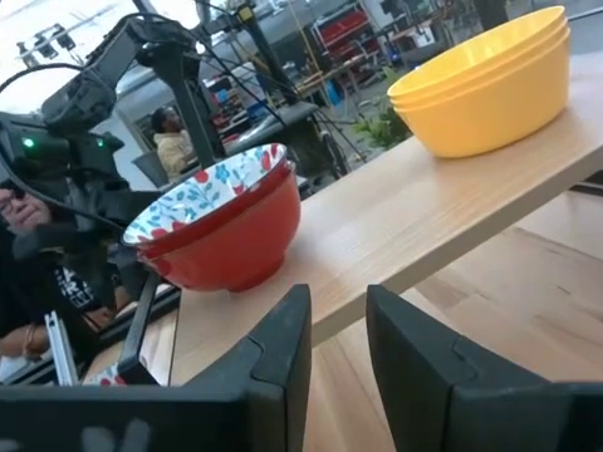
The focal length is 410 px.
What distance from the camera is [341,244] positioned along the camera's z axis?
269 millimetres

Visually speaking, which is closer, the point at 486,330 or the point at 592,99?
the point at 592,99

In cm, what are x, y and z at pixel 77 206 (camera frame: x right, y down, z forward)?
(-24.9, -2.2, 44.8)

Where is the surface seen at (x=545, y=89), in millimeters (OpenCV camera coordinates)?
(151, -84, 251)

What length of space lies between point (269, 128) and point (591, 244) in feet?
3.044

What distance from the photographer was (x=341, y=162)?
1367 mm

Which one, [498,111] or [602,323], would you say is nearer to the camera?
[498,111]

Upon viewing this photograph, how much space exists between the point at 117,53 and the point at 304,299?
58.3 cm

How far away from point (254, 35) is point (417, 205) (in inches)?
55.56

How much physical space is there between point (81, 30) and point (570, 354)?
14.894ft

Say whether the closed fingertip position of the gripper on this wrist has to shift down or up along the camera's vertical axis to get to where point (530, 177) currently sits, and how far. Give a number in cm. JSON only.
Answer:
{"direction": "up", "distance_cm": 4.6}

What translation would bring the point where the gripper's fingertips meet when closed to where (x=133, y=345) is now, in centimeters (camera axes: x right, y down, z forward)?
(-9.2, 3.9, 8.8)

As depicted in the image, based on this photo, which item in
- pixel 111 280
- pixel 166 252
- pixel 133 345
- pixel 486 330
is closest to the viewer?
pixel 133 345

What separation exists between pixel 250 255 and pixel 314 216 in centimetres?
11.5

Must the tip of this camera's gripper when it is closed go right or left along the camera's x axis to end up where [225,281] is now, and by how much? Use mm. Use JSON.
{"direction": "left", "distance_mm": 56}

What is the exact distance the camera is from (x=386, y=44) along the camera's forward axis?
13.652 feet

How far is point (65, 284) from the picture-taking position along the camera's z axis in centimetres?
70.5

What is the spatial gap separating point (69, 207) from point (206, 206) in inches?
8.23

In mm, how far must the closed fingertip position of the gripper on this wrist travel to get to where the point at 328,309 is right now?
100

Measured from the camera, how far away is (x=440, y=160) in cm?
31.0

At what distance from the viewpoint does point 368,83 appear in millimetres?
4235

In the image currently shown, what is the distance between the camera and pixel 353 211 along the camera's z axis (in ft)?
1.006

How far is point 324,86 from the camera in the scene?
13.703 ft

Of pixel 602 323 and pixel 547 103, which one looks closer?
pixel 547 103

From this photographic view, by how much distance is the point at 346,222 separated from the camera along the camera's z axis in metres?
0.294

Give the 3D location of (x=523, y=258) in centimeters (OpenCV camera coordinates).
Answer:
(21.8, 3.1, 39.9)

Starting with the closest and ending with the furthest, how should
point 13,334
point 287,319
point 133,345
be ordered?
point 287,319 → point 133,345 → point 13,334
